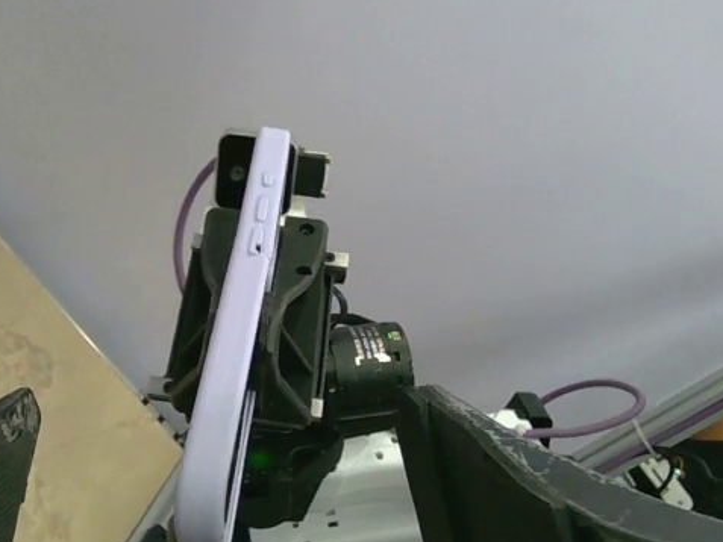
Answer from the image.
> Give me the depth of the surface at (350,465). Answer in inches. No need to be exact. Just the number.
17
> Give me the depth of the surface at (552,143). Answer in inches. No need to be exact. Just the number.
28
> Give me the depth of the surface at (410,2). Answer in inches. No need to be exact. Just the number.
27
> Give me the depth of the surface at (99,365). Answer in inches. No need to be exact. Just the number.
29
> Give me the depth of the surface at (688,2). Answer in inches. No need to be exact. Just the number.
26
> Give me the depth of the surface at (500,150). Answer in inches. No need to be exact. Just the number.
28
